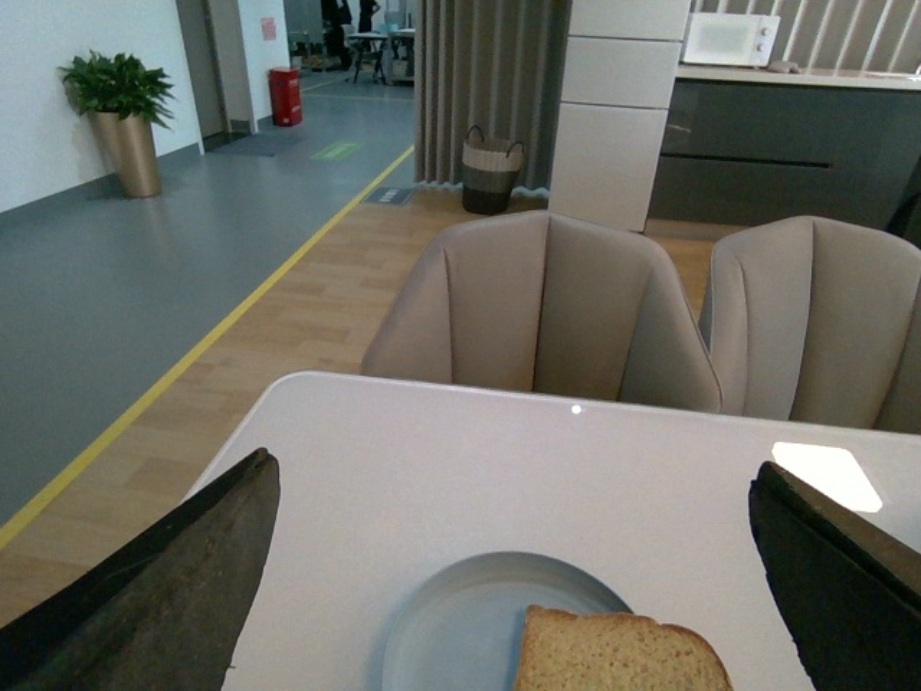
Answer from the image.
1. The plate at (461, 626) within 60 centimetres of the fingers' ends? (yes/no)
yes
